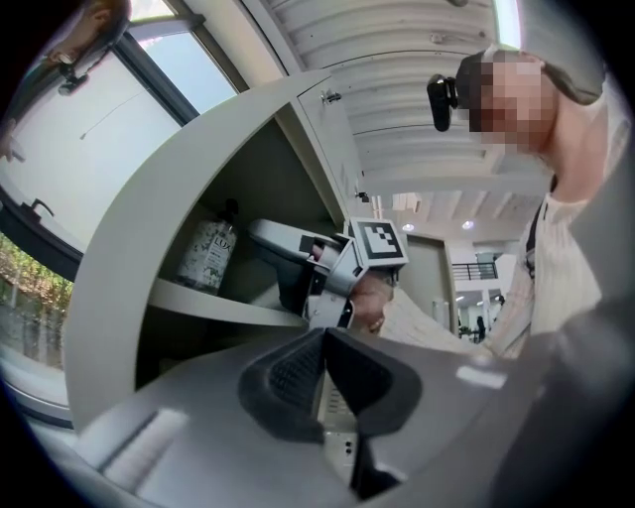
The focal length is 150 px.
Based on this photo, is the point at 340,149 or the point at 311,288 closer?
the point at 311,288

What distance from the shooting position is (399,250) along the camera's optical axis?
169mm

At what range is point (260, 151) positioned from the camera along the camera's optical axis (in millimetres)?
207

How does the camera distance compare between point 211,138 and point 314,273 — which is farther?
point 314,273

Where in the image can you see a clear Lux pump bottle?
(208,252)

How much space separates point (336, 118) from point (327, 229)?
291 mm

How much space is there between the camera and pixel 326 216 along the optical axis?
346mm

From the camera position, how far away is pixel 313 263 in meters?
0.16

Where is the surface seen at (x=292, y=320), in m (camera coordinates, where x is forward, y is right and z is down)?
(0.224, -0.043, 0.106)

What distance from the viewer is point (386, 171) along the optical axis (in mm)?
1528

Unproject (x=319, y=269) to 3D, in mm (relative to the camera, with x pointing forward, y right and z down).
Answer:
(163, 1, 17)

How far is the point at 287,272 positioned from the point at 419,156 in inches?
74.85

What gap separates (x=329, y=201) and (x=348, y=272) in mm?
168

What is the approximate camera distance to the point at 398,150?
1290 mm

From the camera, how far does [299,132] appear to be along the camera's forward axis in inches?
6.31

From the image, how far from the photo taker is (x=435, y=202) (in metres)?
2.91

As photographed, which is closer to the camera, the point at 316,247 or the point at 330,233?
the point at 316,247

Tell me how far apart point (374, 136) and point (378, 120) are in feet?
0.56
